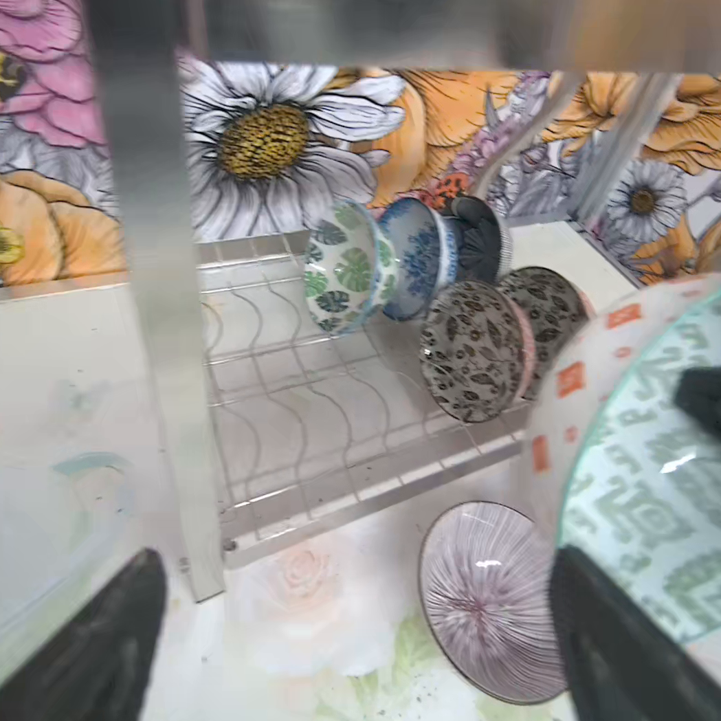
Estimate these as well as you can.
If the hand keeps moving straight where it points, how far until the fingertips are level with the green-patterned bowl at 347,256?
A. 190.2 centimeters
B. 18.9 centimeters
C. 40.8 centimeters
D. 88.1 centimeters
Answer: C. 40.8 centimeters
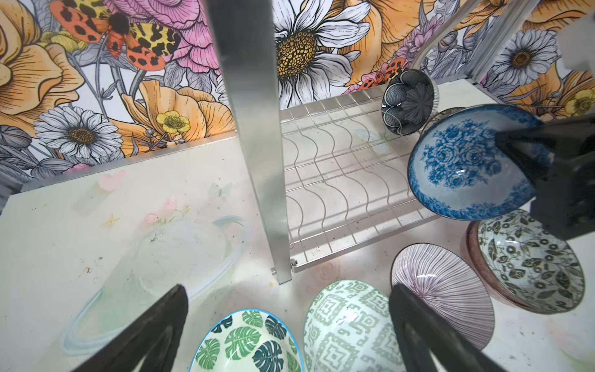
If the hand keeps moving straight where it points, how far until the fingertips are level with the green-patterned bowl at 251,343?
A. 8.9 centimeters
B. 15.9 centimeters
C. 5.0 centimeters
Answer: A. 8.9 centimeters
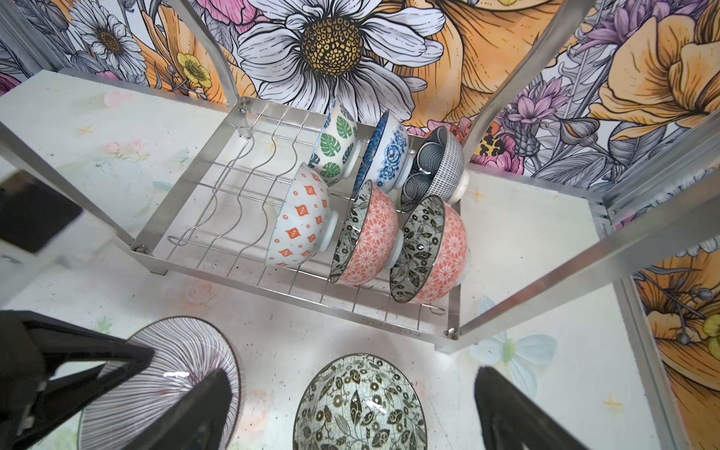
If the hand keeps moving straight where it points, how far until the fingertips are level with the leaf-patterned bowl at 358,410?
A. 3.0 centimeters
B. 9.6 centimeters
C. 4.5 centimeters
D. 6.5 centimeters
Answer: B. 9.6 centimeters
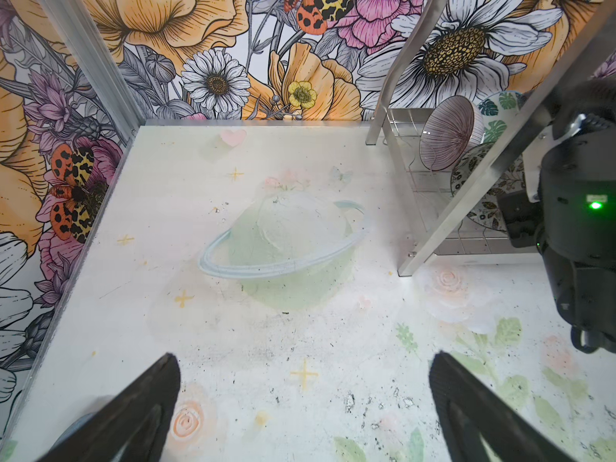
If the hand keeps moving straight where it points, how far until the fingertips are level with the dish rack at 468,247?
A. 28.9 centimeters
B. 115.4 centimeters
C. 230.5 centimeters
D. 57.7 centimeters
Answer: A. 28.9 centimeters
